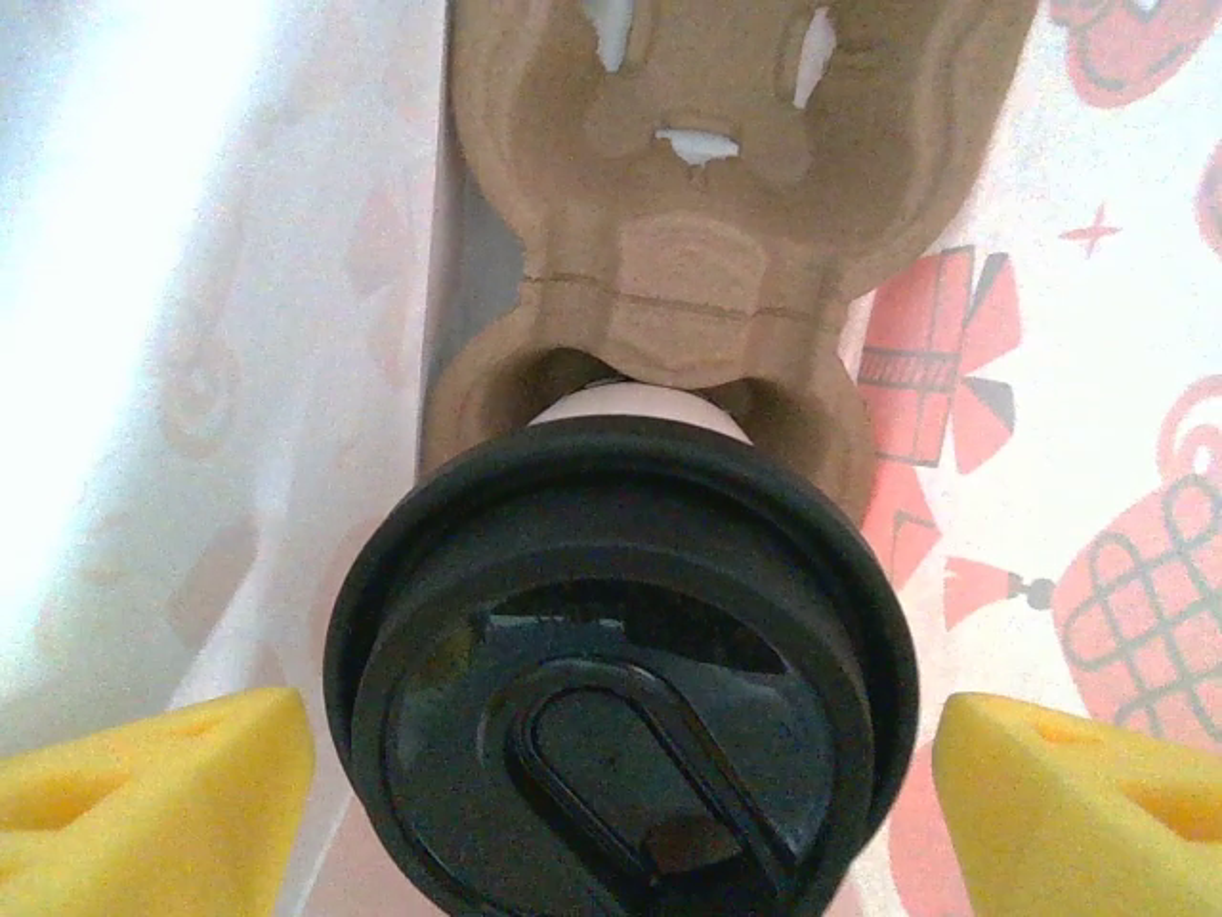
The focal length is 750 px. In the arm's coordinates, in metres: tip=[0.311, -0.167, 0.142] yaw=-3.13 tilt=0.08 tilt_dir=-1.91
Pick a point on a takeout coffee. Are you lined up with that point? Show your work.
Takeout coffee: pixel (611, 650)
Going straight down, the gripper lands at: (620, 730)
Error right in the picture ≈ -0.001 m
Error up in the picture ≈ 0.013 m
Picture right, in the arm's axes = (cos(yaw), sin(yaw)) = (cos(-3.13), sin(-3.13)) = (-1.000, -0.012)
Picture up, in the arm's axes = (-sin(yaw), cos(yaw)) = (0.012, -1.000)
Move = error right · picture right + error up · picture up = -0.001 · (-1.000, -0.012) + 0.013 · (0.012, -1.000) = (0.001, -0.013) m
New position = tip + move = (0.311, -0.167) + (0.001, -0.013) = (0.312, -0.180) m
Distance to move = √(0.001² + (-0.013)²) = 0.013 m
Lined up (within 0.02 m)? 0.013 < 0.02, so yes
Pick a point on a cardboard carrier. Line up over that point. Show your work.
Cardboard carrier: pixel (726, 191)
Going straight down, the gripper lands at: (620, 730)
Error right in the picture ≈ 0.027 m
Error up in the picture ≈ 0.058 m
Picture right, in the arm's axes = (cos(yaw), sin(yaw)) = (cos(-3.13), sin(-3.13)) = (-1.000, -0.012)
Picture up, in the arm's axes = (-sin(yaw), cos(yaw)) = (0.012, -1.000)
Move = error right · picture right + error up · picture up = 0.027 · (-1.000, -0.012) + 0.058 · (0.012, -1.000) = (-0.026, -0.058) m
New position = tip + move = (0.311, -0.167) + (-0.026, -0.058) = (0.285, -0.225) m
Distance to move = √((-0.026)² + (-0.058)²) = 0.064 m
Already lined up (within 0.02 m)? 0.064 ≥ 0.02, so no
